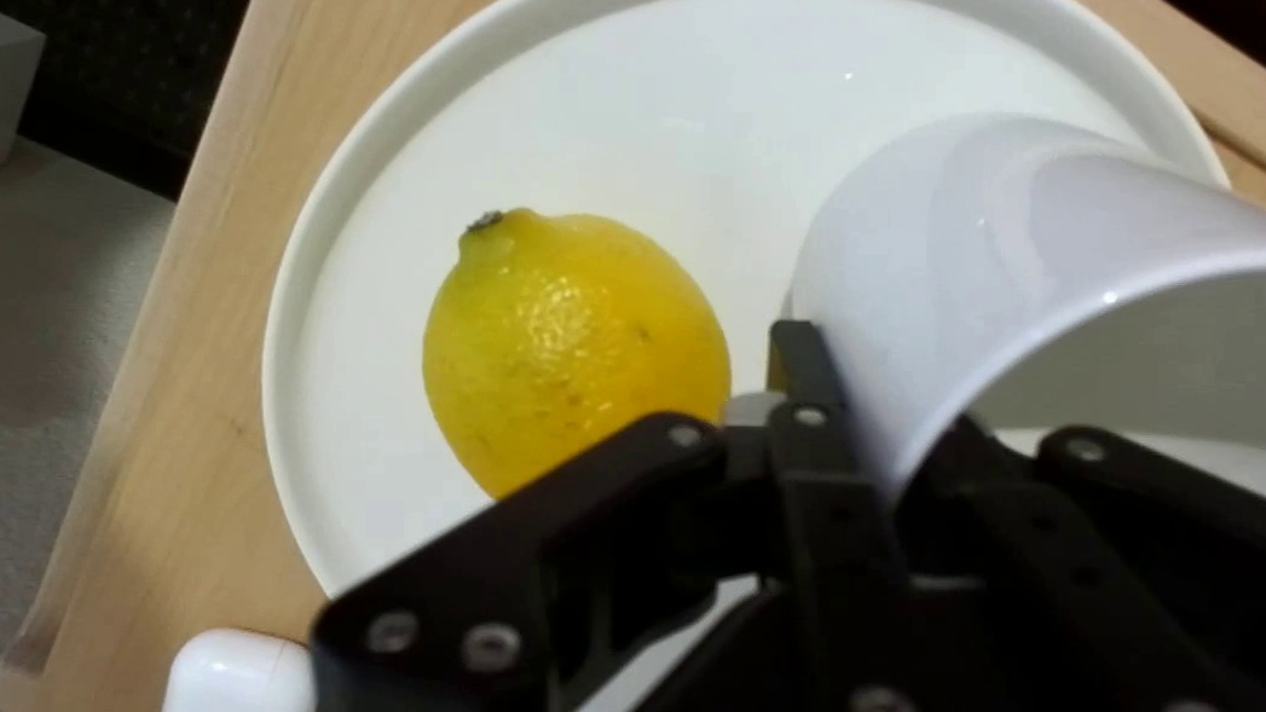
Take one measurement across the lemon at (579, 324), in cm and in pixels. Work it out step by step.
Real size ≈ 6.3 cm
Edges: (425, 380), (696, 283)
Apparent size = √((696 − 425)² + (380 − 283)²) = 288 px
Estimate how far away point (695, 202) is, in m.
0.221
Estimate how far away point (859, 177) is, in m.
0.202
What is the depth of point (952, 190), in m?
0.165
